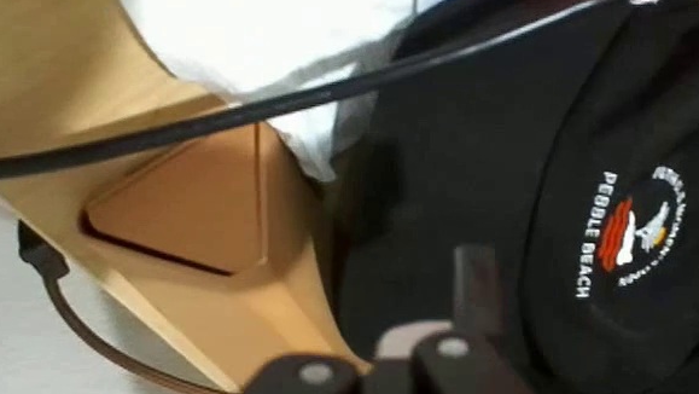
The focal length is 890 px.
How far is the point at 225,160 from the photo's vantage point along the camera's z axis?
0.990 ft

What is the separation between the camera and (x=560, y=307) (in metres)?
0.336

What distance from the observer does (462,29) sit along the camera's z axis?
12.09 inches

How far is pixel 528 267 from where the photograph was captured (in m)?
0.327

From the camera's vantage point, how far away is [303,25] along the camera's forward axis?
0.294 metres

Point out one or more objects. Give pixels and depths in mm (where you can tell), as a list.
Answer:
- black cable [331, 88]
- cap [669, 139]: 321 mm

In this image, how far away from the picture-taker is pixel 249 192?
292 mm

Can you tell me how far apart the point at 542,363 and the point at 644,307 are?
0.048 m

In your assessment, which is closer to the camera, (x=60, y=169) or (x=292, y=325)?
(x=60, y=169)

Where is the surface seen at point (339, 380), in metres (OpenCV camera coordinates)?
(-0.001, 0.024, 0.116)

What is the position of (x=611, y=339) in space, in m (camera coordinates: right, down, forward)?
(0.108, 0.059, 0.353)

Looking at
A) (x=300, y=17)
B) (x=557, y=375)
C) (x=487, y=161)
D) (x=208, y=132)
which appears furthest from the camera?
(x=557, y=375)

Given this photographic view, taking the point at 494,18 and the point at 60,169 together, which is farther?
the point at 494,18

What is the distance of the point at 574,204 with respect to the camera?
318 mm

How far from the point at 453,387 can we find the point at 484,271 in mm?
41

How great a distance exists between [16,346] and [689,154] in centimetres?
71.8

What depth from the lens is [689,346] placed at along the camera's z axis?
37.5 cm

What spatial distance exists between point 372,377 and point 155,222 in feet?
0.604
